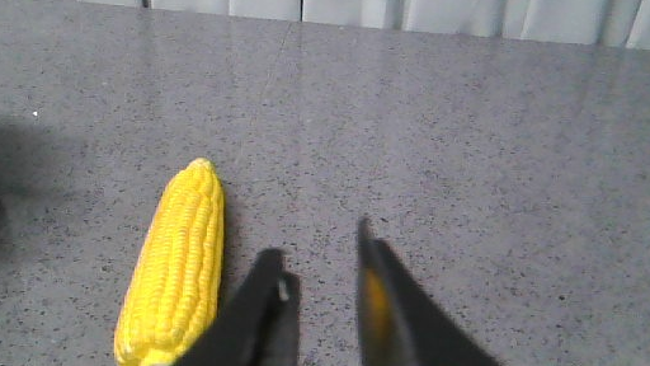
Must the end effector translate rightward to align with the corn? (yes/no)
no
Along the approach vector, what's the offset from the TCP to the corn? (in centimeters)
19.5
